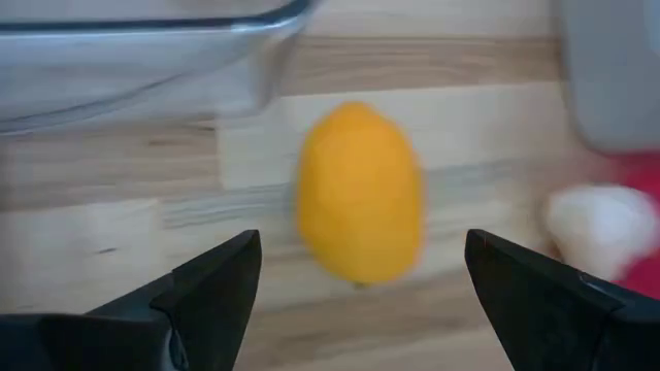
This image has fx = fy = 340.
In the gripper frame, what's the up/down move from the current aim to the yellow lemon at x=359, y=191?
Up: 0.012 m.

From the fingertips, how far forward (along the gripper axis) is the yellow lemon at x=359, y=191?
0.019 m.

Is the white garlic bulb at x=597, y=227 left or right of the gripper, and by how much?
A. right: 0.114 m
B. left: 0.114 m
A.

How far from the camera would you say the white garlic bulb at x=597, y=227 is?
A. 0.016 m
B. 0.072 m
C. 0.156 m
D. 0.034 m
C.

